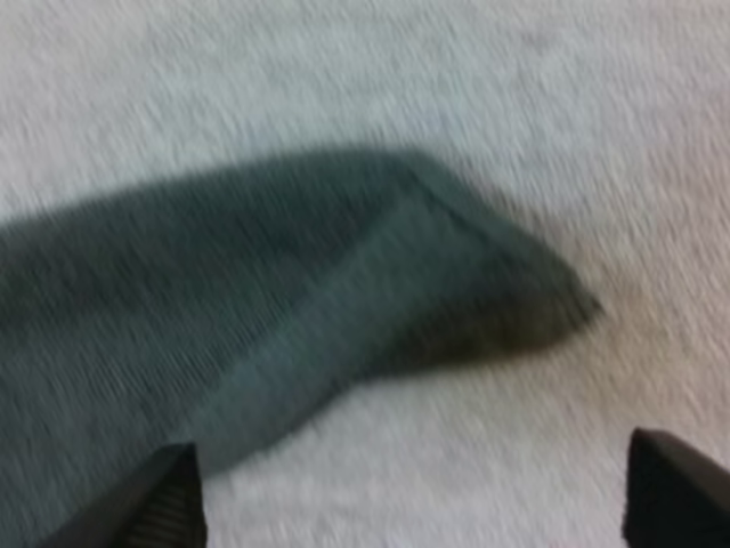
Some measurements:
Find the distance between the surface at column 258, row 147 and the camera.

around 22.1 centimeters

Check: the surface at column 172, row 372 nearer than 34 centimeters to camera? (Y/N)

Y

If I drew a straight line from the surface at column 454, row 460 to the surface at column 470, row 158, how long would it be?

around 9.4 centimeters

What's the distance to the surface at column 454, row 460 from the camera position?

around 21.8 centimeters

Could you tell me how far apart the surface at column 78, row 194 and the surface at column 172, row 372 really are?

around 6.9 centimeters

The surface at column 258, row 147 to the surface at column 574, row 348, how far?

around 11.5 centimeters

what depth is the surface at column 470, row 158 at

around 20.7 centimeters

